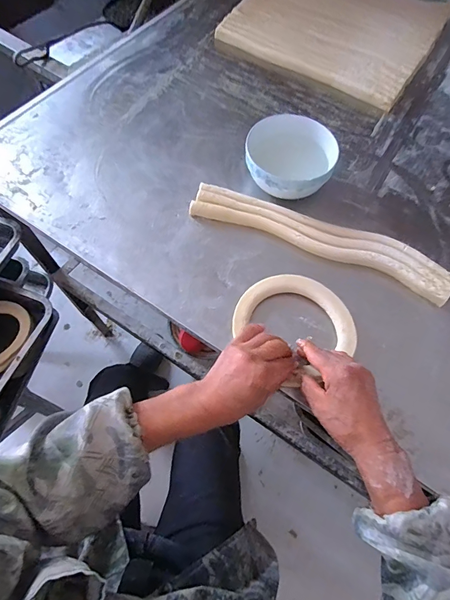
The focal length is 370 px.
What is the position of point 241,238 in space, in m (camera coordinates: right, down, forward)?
(0.028, -0.099, 0.601)

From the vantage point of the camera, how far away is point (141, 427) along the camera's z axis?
0.40 metres

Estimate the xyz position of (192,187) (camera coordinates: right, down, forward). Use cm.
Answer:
(-5.7, -20.0, 66.4)

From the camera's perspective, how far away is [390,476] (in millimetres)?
352

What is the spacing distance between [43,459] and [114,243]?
346 millimetres

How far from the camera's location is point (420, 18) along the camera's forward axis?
905 millimetres

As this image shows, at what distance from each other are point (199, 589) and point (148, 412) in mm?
281

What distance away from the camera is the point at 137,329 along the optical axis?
3.012ft

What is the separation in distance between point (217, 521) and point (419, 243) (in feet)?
1.84

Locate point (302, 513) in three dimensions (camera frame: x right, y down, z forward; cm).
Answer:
(23.9, 65.5, 111.4)

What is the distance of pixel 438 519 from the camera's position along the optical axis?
0.34 metres

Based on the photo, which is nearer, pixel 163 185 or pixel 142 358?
pixel 163 185

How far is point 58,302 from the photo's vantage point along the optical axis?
1552mm

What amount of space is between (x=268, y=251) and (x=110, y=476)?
0.38 m

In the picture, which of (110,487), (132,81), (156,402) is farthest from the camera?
(132,81)

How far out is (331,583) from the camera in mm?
1027

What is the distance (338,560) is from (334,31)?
1387 mm

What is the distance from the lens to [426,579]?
30.5cm

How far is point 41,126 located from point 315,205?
1.856ft

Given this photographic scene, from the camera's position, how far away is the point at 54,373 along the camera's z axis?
4.595ft

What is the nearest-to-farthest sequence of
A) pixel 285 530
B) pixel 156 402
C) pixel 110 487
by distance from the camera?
pixel 110 487
pixel 156 402
pixel 285 530

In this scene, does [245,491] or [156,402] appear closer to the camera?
[156,402]

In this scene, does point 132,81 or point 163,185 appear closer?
point 163,185
